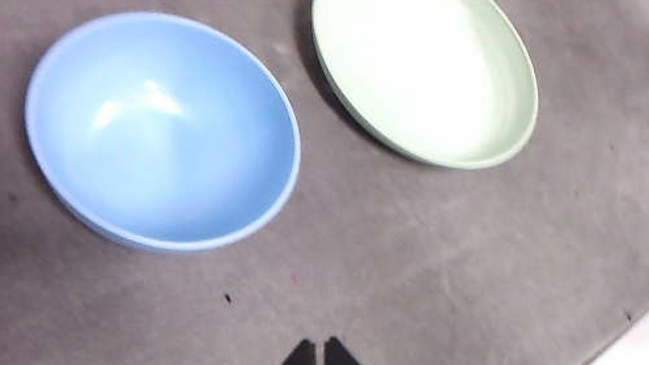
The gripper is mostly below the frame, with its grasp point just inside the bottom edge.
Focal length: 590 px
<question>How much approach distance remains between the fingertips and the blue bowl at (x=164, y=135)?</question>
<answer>about 241 mm</answer>
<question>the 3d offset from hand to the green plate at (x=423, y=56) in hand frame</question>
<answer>right: 81 mm, then up: 22 mm, then forward: 389 mm</answer>
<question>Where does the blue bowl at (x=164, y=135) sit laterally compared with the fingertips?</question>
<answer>left: 94 mm</answer>
